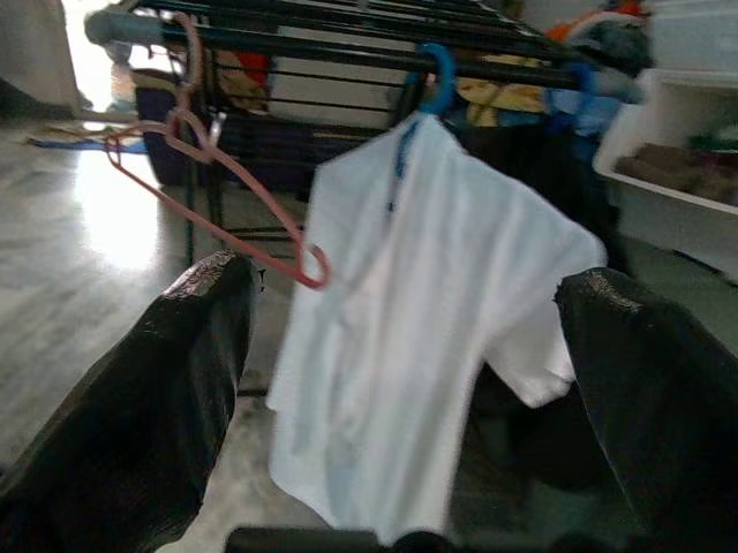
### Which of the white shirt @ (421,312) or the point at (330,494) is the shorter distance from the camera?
the white shirt @ (421,312)

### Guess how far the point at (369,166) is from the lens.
~49 centimetres

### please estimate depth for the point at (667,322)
~7 centimetres

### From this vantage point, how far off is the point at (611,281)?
~9 centimetres

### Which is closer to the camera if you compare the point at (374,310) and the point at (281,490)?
the point at (374,310)

